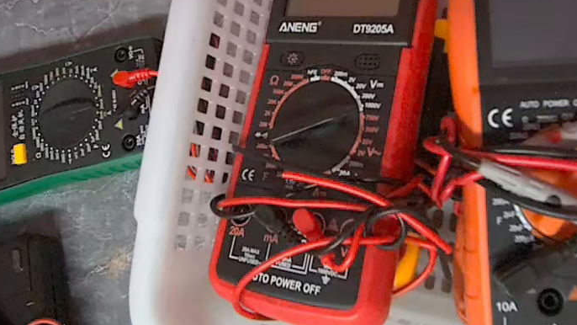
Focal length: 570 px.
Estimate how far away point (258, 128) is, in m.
0.282
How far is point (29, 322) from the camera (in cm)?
35.1
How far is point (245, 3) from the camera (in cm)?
30.1
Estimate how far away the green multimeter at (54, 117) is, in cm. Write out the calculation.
Physical size ≈ 8.0 cm
Edge pixels: (42, 63), (70, 182)
Size in the image = √((70 − 42)² + (182 − 63)²) = 122 px
Depth = focal length × physical size / size in the image = 570 × 8.0 / 122 = 37.4 cm
